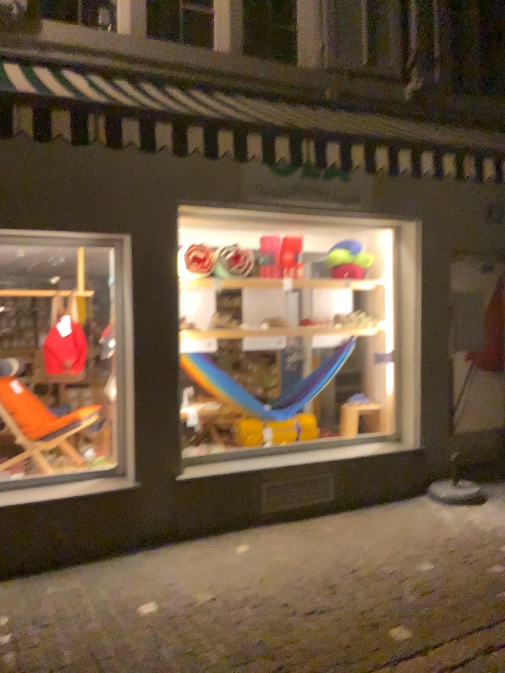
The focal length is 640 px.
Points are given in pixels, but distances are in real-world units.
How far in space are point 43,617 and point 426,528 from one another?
8.57 feet

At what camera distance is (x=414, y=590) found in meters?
3.82

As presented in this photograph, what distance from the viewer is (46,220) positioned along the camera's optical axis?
4270 millimetres

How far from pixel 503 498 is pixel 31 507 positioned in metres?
3.46

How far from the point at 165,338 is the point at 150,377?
0.31 metres

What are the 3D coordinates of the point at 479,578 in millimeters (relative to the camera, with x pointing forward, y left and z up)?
(3910, -1381, -1471)

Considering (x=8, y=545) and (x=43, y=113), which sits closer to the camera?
(x=43, y=113)

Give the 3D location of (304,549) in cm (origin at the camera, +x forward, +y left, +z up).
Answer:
(441, -36, -145)

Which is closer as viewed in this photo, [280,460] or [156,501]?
[156,501]

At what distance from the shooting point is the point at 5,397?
4.46 metres

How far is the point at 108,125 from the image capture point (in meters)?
3.08

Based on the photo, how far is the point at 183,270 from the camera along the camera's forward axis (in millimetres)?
4592

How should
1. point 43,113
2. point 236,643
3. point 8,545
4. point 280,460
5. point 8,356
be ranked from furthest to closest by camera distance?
point 280,460 → point 8,356 → point 8,545 → point 236,643 → point 43,113

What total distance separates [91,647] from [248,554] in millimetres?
1313

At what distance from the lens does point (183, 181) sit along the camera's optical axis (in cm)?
463

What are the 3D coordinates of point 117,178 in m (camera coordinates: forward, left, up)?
(4.43, 0.94, 1.10)

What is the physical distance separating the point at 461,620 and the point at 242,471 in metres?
1.90

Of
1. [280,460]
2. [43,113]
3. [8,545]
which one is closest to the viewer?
[43,113]

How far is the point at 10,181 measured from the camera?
4.14m

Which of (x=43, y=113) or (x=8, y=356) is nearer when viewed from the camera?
(x=43, y=113)

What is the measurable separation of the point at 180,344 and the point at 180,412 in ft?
1.64

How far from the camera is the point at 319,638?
3336 millimetres

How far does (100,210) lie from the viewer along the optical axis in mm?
4419
